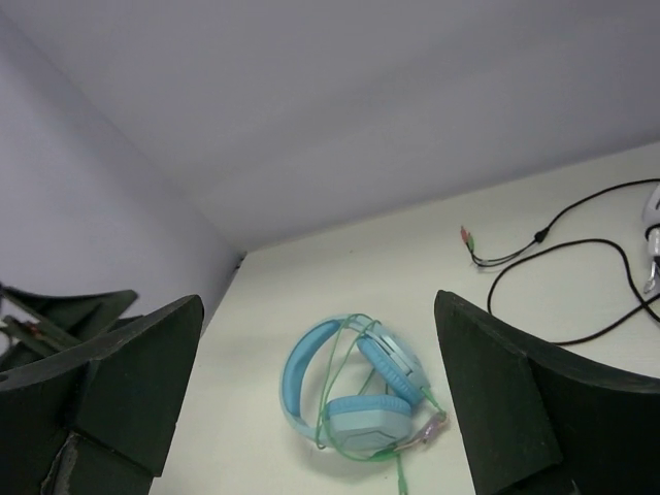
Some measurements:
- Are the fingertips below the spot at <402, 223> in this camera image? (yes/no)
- Yes
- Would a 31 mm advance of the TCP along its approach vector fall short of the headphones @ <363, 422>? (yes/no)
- yes
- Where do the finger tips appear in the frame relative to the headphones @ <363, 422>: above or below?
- Above
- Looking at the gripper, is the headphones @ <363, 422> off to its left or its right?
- Right!
